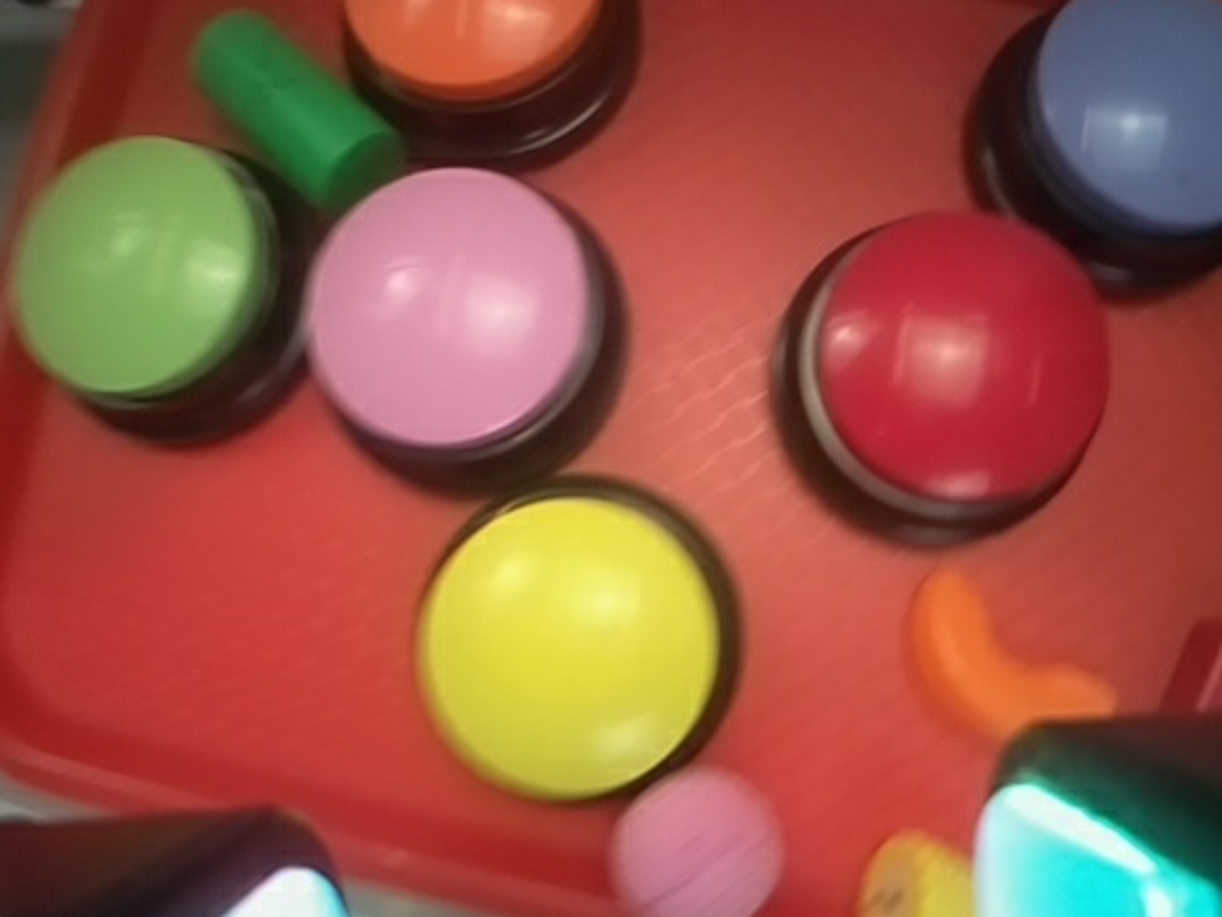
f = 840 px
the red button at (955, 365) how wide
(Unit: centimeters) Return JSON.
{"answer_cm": 7.3}

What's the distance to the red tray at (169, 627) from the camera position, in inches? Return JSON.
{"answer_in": 9.3}

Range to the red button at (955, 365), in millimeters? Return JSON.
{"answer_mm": 196}

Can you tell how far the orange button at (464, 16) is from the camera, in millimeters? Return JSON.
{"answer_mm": 208}

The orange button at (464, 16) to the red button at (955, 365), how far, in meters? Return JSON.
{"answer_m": 0.152}

